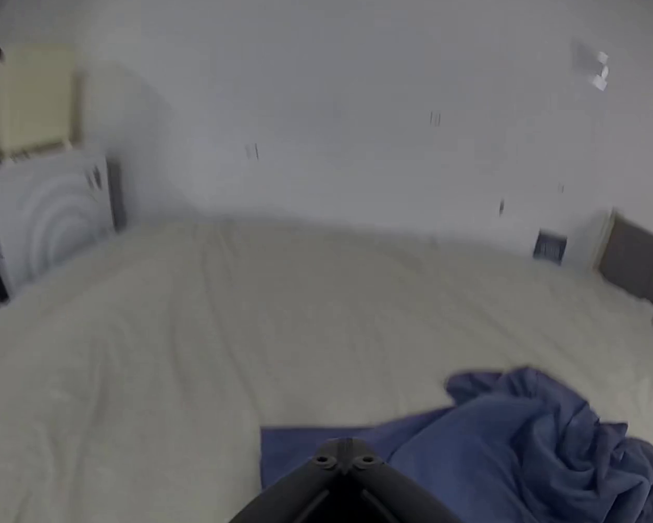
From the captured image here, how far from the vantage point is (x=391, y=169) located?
1.040 meters

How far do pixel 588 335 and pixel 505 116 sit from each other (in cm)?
83.7

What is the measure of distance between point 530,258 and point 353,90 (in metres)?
0.908

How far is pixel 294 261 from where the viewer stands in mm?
702

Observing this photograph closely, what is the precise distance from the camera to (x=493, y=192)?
40.64 inches

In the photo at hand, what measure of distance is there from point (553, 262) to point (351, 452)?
1.304m

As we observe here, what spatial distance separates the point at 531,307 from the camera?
1.984ft

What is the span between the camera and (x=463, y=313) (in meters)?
0.547

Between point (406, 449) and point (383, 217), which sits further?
point (383, 217)

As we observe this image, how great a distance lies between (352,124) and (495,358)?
2.880ft

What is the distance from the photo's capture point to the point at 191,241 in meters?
0.771

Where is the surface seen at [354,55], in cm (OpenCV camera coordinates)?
(8.7, -72.7, 89.3)

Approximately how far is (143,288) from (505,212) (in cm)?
123.5

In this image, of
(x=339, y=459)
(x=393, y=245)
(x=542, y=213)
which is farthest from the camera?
(x=542, y=213)

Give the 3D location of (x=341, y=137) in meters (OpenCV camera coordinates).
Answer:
(0.048, -0.444, 1.008)

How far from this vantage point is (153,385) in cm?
31.7

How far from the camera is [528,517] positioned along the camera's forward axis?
0.174 metres

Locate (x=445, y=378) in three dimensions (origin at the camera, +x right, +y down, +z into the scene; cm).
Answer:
(17.0, 16.2, 37.5)

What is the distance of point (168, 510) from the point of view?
0.182 meters

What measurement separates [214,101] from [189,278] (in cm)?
76.1

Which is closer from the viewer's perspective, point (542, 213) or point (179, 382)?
point (179, 382)

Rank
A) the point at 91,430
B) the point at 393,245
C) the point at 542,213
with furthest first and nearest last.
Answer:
1. the point at 542,213
2. the point at 393,245
3. the point at 91,430
